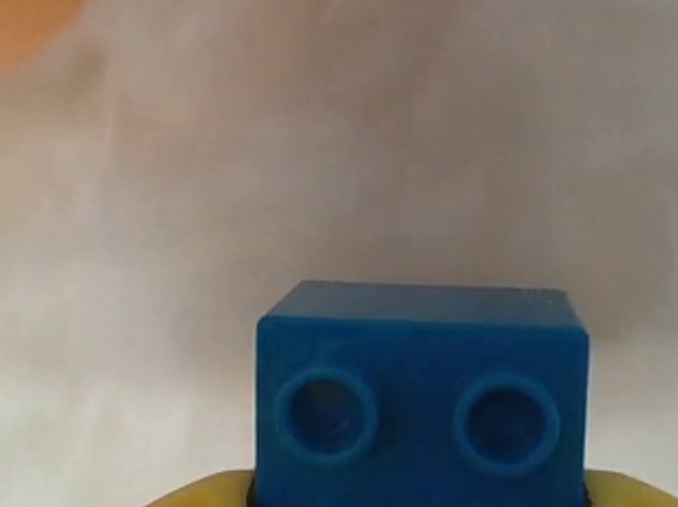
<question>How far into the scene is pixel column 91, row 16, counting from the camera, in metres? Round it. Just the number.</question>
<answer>0.12</answer>
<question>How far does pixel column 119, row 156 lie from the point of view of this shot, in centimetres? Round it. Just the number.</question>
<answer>12</answer>
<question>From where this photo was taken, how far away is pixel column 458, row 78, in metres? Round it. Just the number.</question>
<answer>0.11</answer>
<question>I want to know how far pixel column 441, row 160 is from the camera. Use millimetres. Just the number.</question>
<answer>116</answer>
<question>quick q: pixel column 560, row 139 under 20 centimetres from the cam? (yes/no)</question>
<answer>yes</answer>
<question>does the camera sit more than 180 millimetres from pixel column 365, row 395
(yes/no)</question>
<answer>no</answer>
